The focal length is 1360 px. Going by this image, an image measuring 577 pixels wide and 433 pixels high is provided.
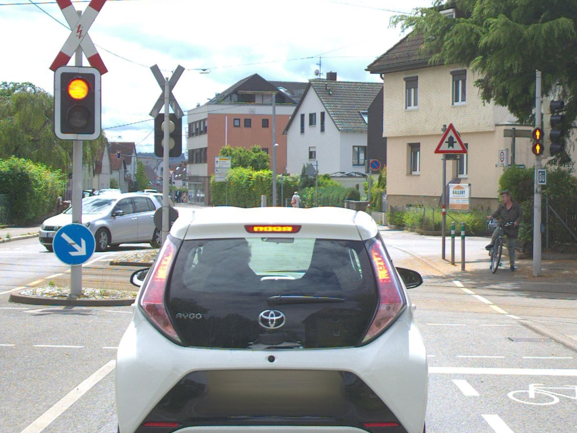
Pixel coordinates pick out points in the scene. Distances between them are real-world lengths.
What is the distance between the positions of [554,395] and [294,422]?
4648 mm

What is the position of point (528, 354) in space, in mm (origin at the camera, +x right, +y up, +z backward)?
(2514, -1435, -14171)

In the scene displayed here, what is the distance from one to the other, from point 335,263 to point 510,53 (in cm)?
2139

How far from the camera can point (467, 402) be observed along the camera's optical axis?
1038 centimetres

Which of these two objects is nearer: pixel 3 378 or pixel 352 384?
pixel 352 384

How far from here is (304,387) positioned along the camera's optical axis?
6.92m

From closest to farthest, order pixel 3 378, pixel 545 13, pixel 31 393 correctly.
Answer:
1. pixel 31 393
2. pixel 3 378
3. pixel 545 13

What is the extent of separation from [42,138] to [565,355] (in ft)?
208

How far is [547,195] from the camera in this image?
31092mm

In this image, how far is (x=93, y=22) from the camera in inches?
752

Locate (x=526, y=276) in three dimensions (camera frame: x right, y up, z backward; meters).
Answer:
(4.72, -1.19, -26.87)

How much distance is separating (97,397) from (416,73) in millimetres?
49054

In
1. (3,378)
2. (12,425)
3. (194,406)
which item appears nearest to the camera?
(194,406)

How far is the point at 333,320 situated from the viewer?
6.78 metres

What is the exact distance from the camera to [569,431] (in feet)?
29.7

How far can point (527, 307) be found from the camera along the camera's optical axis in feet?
69.8

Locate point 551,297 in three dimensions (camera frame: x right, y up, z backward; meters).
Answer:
(4.47, -1.37, -23.00)

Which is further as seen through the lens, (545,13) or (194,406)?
(545,13)

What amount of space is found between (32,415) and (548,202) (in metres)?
18.6

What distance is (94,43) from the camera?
19.1 metres

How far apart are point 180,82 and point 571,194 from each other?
9315 mm

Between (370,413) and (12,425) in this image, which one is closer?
(370,413)

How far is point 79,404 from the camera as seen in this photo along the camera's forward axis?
999cm
